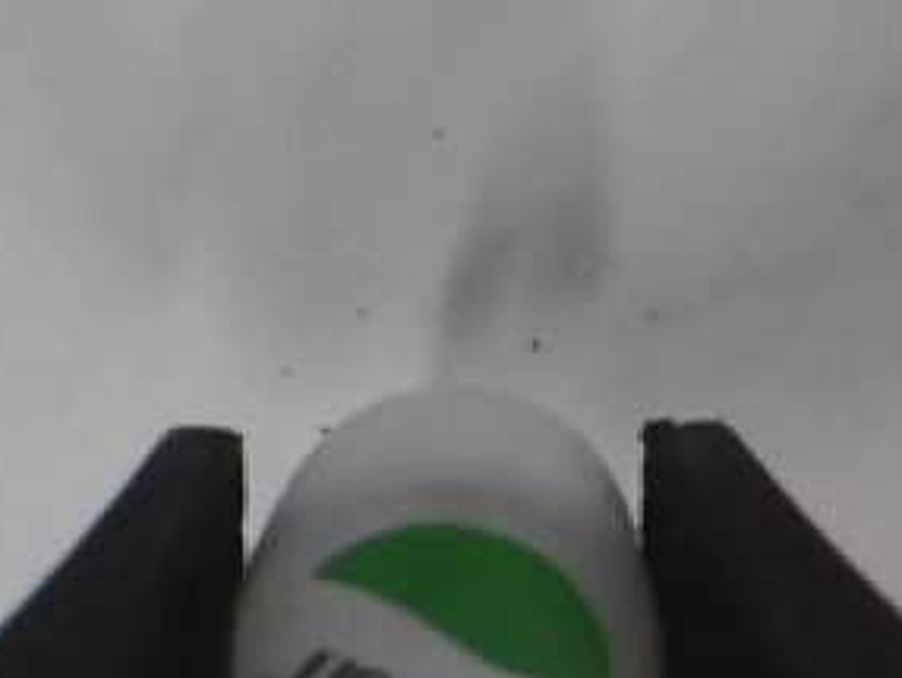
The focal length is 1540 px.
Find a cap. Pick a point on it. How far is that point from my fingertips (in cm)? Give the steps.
Where the fingertips would meet: pixel (449, 545), depth ≈ 12.1 cm
Cap: pixel (449, 625), depth ≈ 10.1 cm
Ahead = object depth − fingertip depth = 10.1 − 12.1 = -2.0 cm
Right of the fingertips ≈ 0.0 cm
Down from the fingertips ≈ 0.1 cm
Straight-line distance = √(ahead² + right² + down²) = √((-2.0)² + 0.0² + 0.1²) = 2.0 cm
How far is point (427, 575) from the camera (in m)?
0.101
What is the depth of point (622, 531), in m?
0.107
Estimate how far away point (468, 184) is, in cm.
12.5
